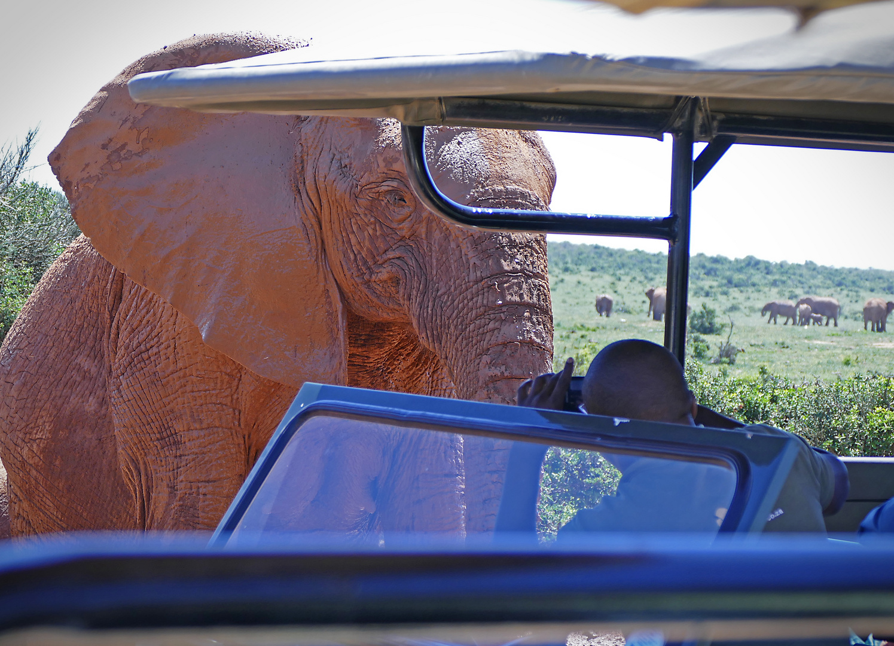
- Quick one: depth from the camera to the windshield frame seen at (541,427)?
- I'd say 1.92 m.
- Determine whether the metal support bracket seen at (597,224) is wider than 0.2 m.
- Yep
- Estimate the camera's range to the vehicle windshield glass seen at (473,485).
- About 2.19 m from the camera.
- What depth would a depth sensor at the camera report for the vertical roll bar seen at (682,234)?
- 2.34 m or so.
